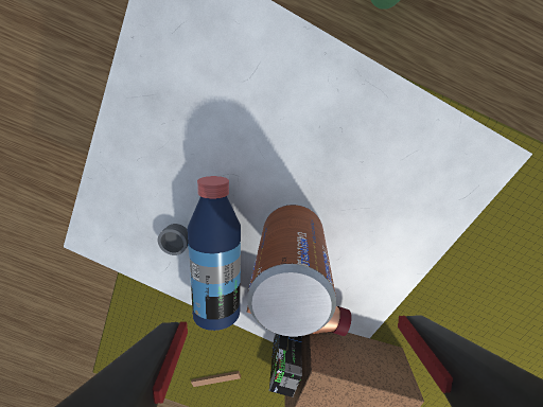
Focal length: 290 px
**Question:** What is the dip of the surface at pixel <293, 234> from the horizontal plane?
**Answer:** approximately 90 deg

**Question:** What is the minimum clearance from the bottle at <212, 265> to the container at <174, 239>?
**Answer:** approximately 1.0 cm

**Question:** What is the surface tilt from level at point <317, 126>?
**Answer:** approximately 0 deg

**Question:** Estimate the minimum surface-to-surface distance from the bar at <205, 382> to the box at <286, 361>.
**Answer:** approximately 8.2 cm

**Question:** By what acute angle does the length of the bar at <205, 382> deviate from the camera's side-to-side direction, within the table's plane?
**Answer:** approximately 19 deg

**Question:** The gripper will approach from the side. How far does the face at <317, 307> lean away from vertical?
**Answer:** approximately 90 deg

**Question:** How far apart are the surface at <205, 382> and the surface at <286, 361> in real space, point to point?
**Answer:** approximately 17.6 cm

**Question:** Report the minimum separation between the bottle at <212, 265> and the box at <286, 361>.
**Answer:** approximately 5.4 cm

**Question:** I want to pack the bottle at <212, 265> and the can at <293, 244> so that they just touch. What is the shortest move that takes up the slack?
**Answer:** approximately 2.1 cm

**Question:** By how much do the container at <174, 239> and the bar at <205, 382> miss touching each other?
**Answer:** approximately 20.4 cm

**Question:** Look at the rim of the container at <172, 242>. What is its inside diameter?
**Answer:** approximately 2.6 cm

